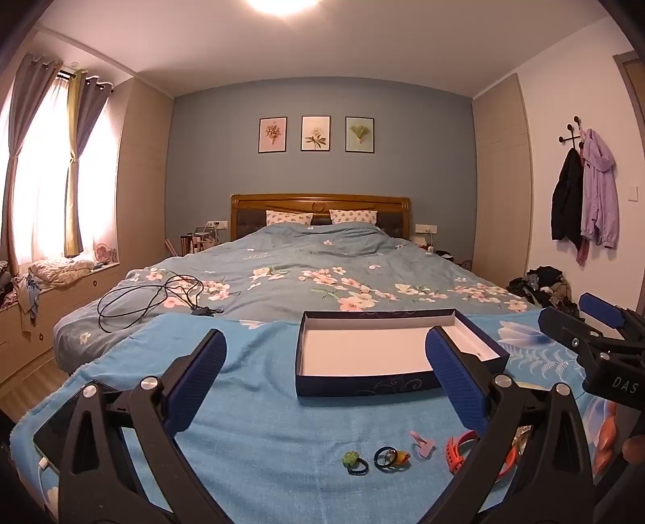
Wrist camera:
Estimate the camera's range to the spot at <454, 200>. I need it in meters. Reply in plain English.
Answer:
Roughly 2.39 metres from the viewpoint.
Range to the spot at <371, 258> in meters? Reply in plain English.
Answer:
I'd estimate 1.49 metres.
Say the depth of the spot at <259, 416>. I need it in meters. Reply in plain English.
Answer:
Its depth is about 0.22 metres.
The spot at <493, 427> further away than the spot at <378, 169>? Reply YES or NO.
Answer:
NO
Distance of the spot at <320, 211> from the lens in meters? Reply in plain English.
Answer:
Estimated at 2.34 metres.
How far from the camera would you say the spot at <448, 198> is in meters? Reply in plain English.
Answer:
Roughly 2.39 metres.
